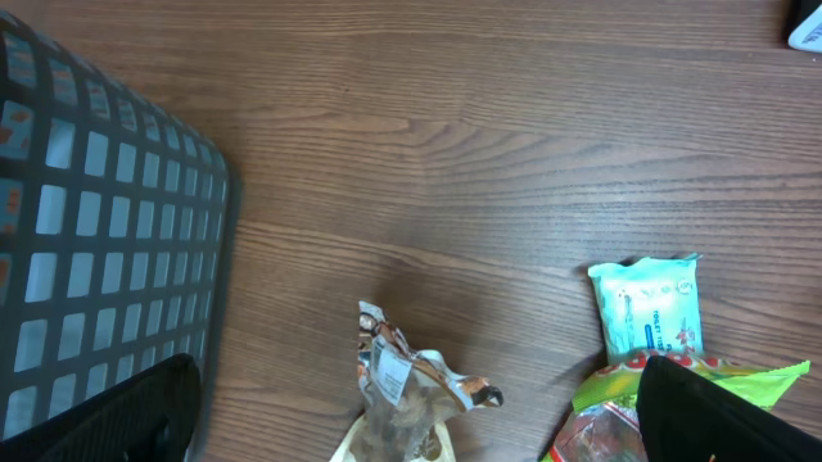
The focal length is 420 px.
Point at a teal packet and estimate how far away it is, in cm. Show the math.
Location: (646, 290)
Opposite edges: (643, 258), (653, 348)
Span in the image = sqrt((653 - 643)^2 + (348 - 258)^2) = 91 px
True span: about 7.1 cm
Distance = focal length * true span / span in the image = 420 * 7.1 / 91 = 32.8 cm
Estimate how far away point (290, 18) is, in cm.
43.2
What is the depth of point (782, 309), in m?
0.338
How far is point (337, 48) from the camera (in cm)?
42.1
